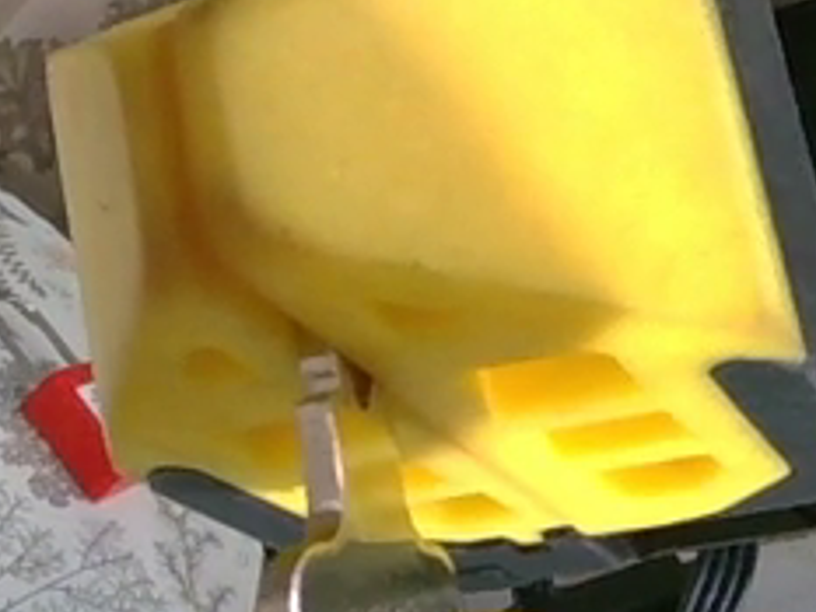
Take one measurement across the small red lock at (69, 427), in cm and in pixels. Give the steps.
Actual size ≈ 4.8 cm
Edge pixels: (50, 374), (96, 502)
Apparent size = √((96 − 50)² + (502 − 374)²) = 136 px
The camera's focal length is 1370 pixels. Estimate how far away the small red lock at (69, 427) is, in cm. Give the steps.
Distance = focal length × actual size ÷ apparent size = 1370 × 4.8 ÷ 136 = 48.4 cm
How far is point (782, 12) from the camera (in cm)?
14.4
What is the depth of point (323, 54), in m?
0.074
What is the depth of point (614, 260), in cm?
7.7
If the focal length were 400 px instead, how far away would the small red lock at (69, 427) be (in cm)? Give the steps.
Distance = focal length × actual size ÷ apparent size = 400 × 4.8 ÷ 136 = 14.1 cm
